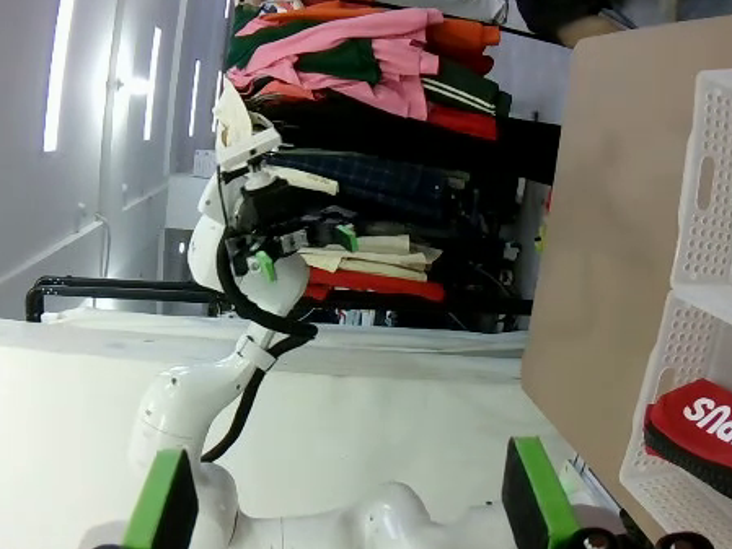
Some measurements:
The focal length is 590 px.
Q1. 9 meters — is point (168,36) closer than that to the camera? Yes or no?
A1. yes

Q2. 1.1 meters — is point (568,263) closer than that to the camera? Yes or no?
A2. yes

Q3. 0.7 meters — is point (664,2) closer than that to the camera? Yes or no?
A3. no

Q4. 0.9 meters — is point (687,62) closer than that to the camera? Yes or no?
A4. yes

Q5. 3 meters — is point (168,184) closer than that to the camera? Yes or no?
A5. no

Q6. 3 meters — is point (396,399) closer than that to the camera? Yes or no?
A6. yes

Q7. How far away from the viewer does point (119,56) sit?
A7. About 3.36 meters from the camera.

